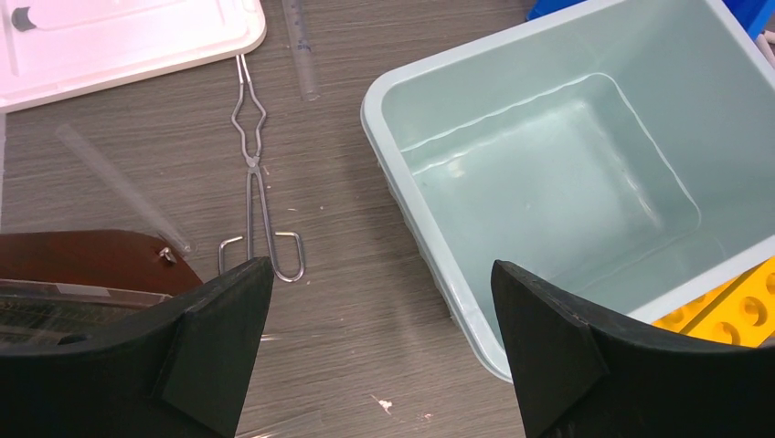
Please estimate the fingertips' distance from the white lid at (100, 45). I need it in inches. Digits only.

17.2

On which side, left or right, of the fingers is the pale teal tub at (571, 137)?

right

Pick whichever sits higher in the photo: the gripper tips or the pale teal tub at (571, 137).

the pale teal tub at (571, 137)

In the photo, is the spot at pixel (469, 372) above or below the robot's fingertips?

below

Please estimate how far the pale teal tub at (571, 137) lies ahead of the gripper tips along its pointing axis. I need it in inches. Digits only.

10.0

